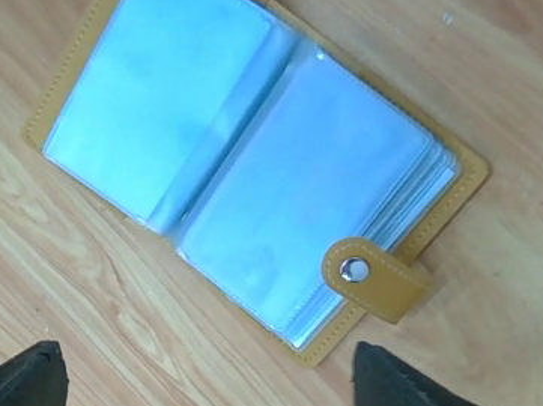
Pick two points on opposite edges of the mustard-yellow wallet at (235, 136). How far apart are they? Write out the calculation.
Physical span ≈ 16.9 cm
Edges: (86, 19), (429, 289)
Span in the image = √((429 - 86)² + (289 - 19)²) = 437 px
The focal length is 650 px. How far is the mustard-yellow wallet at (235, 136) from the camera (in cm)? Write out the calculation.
Distance = focal length · physical span / span in the image = 650 · 16.9 / 437 = 25.1 cm
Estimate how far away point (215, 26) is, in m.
0.235
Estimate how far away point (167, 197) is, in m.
0.259
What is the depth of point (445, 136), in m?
0.226
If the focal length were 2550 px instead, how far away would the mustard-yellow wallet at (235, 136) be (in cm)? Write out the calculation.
Distance = focal length · physical span / span in the image = 2550 · 16.9 / 437 = 98.6 cm
